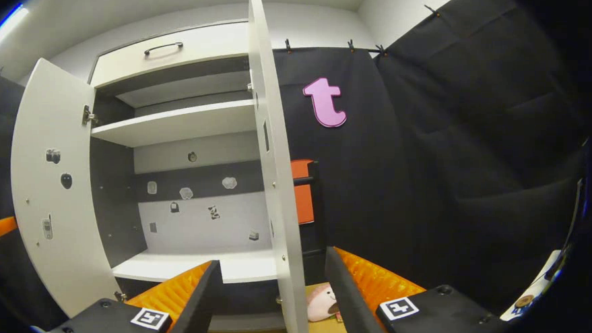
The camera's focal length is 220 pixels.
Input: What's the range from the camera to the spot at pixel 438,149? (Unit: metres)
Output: 0.776
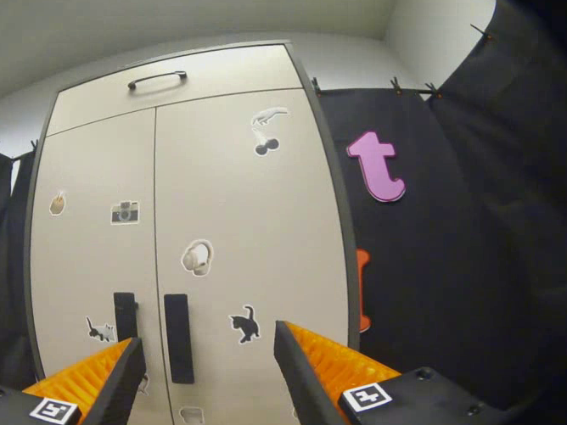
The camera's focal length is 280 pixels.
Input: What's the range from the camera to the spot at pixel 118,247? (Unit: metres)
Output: 0.335
